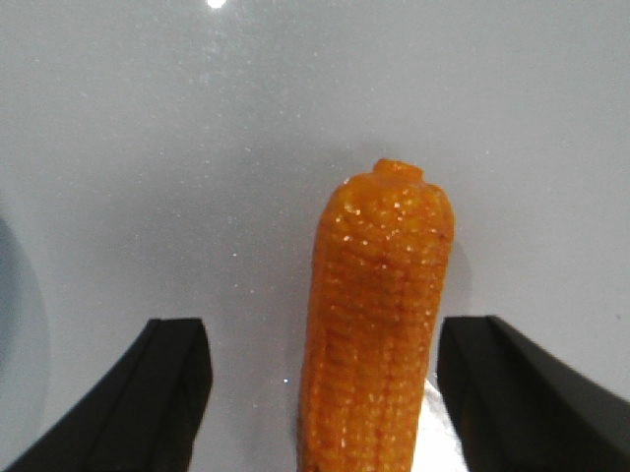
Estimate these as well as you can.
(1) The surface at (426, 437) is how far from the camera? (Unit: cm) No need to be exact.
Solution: 19 cm.
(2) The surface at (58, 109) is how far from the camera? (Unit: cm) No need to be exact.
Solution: 21 cm.
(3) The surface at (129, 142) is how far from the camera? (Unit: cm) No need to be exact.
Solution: 20 cm.
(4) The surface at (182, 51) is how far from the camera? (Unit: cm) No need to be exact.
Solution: 20 cm.
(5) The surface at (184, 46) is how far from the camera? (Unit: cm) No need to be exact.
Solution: 20 cm.
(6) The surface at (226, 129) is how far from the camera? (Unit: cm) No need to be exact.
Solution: 20 cm.
